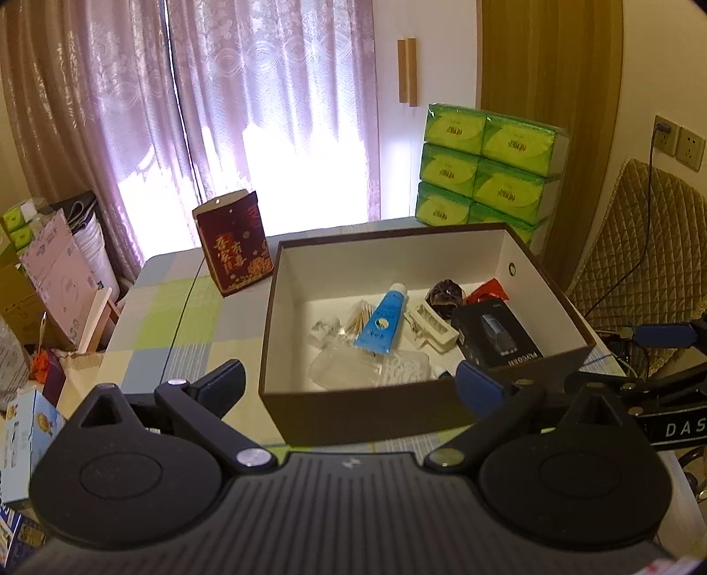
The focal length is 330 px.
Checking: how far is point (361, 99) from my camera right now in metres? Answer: Roughly 1.246 m.
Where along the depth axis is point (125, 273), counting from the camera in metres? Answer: Roughly 1.442 m.
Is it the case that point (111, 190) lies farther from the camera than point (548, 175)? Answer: Yes
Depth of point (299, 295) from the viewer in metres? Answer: Estimated at 0.515 m.
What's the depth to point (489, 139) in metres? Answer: Depth: 0.501 m.
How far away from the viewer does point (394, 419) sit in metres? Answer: Looks like 0.306 m.
